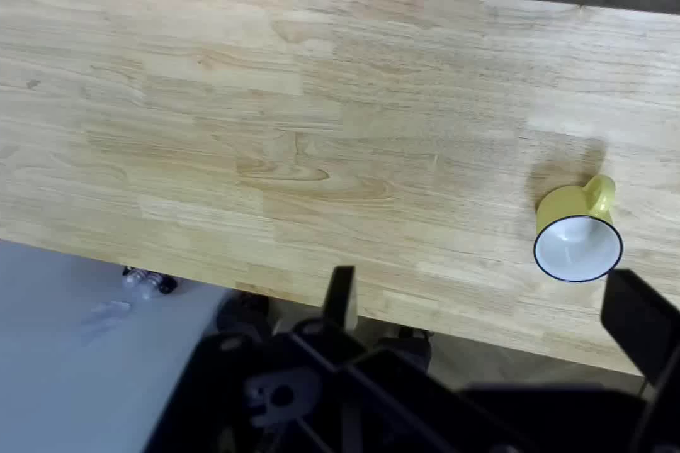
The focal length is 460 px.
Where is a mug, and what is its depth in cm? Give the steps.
Position in the image: (577, 249)
Edges: (570, 185), (582, 282)
Size in the image = sqrt((582 - 570)**2 + (282 - 185)**2) = 98 px
Physical size ~ 11.8 cm
Depth = focal length * physical size / size in the image = 460 * 11.8 / 98 = 55.4 cm
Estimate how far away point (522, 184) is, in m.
0.60
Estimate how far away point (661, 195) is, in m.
0.56
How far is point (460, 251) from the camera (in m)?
0.68
